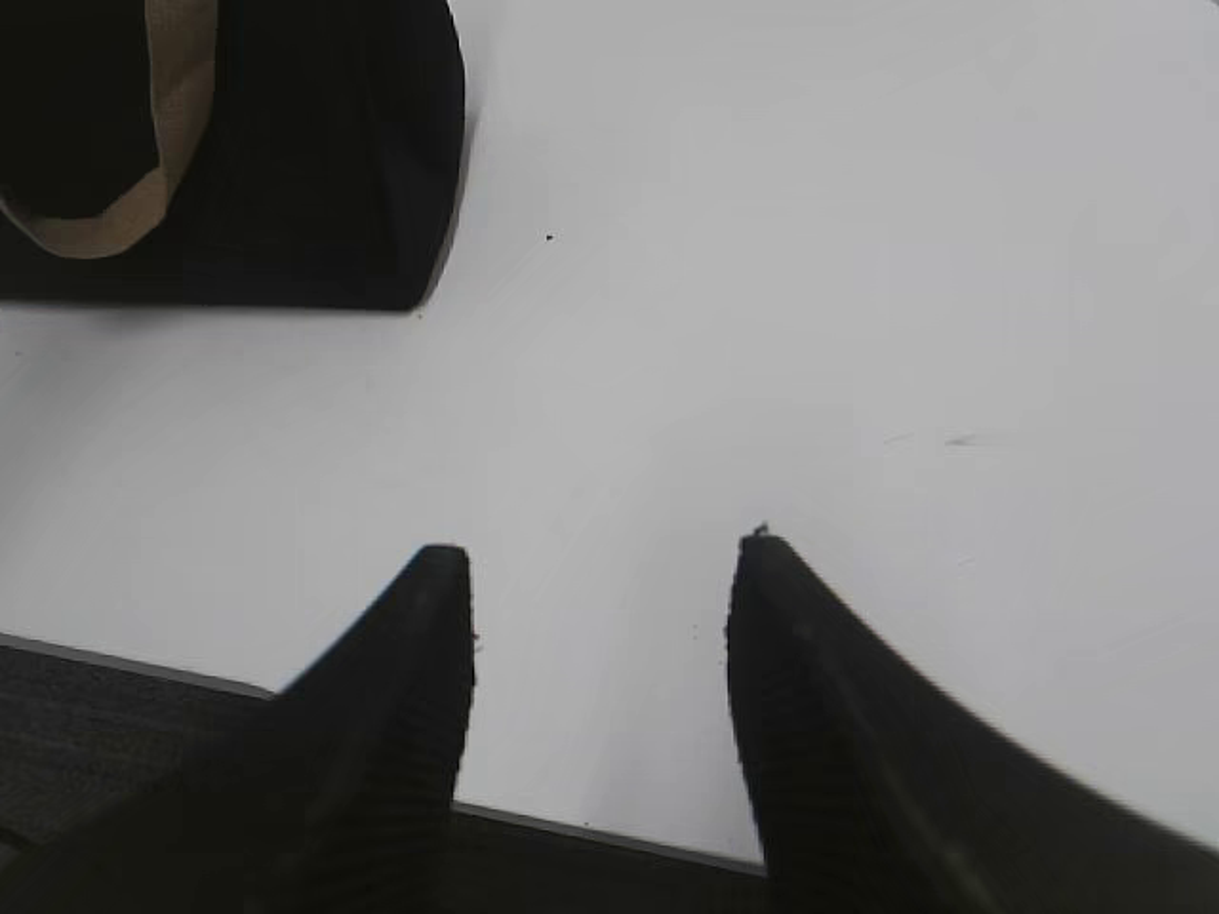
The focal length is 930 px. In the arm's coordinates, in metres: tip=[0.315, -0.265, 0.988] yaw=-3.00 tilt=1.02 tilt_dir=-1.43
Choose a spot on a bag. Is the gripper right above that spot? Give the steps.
Bag: pixel (288, 155)
Going straight down, the gripper lands at: (596, 887)
Offset right in the picture ~ -0.123 m
Offset up in the picture ~ 0.266 m
Picture right, in the arm's axes = (cos(yaw), sin(yaw)) = (cos(-3.00), sin(-3.00)) = (-0.990, -0.141)
Picture up, in the arm's axes = (-sin(yaw), cos(yaw)) = (0.141, -0.990)
Move = offset right * picture right + offset up * picture up = -0.123 * (-0.990, -0.141) + 0.266 * (0.141, -0.990) = (0.159, -0.246) m
Target = tip + move = (0.315, -0.265) + (0.159, -0.246) = (0.474, -0.511) m
Length of the move = sqrt(0.159**2 + (-0.246)**2) = 0.293 m
Lined up (within 0.02 m)? 0.293 >= 0.02, so no
